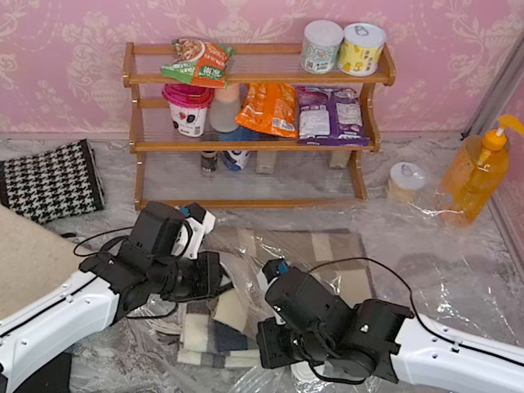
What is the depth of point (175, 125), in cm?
101.5
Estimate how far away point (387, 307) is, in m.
0.590
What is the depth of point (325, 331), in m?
0.605
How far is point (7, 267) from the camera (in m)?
0.949
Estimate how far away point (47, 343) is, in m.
0.514
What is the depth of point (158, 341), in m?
0.905
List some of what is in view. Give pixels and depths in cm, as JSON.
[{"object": "black white houndstooth scarf", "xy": [59, 183], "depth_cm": 108.6}, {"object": "orange snack bag", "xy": [268, 108], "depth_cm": 102.2}, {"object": "green white cup can", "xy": [321, 56], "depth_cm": 90.0}, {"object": "small white bottle on shelf", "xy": [225, 103], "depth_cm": 98.0}, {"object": "pink lid yogurt cup", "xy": [187, 103], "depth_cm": 94.1}, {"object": "purple snack bag", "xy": [330, 115], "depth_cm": 101.5}]
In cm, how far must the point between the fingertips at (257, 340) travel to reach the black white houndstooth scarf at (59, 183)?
54.1
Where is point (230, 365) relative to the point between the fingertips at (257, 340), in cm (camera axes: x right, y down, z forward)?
-4.1, 6.0, 5.9
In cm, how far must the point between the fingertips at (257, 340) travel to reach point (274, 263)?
14.8
